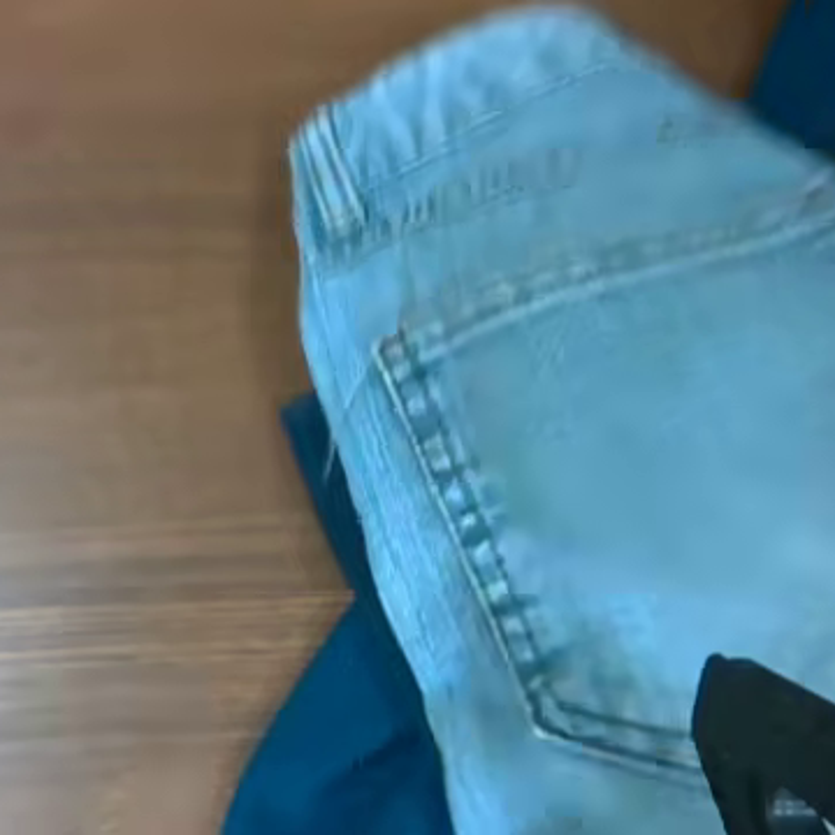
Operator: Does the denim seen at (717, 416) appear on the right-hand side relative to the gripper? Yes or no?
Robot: Yes
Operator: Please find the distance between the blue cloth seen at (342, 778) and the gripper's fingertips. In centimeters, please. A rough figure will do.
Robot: Around 13 centimetres to the blue cloth seen at (342, 778).
